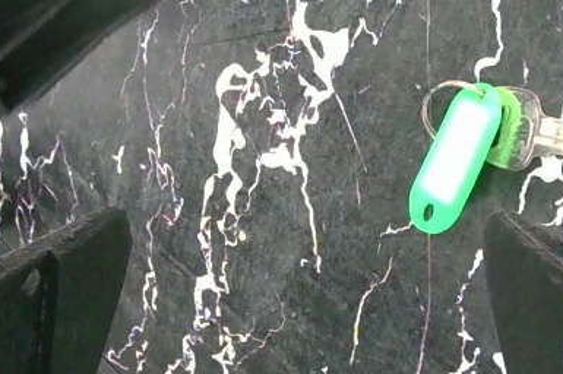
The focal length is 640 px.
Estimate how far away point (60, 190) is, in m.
0.372
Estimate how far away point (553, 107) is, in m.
0.183
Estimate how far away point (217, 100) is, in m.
0.271
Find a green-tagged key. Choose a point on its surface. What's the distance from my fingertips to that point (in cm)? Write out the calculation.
Where the fingertips would meet: pixel (302, 222), depth ≈ 14.9 cm
Green-tagged key: pixel (465, 133), depth ≈ 18.9 cm
Ahead = object depth - fingertip depth = 18.9 - 14.9 = 4.0 cm
Right of the fingertips ≈ 4.6 cm
Down from the fingertips ≈ -2.2 cm
Total distance = √(ahead² + right² + down²) = √(4.0² + 4.6² + (-2.2)²) = 6.5 cm
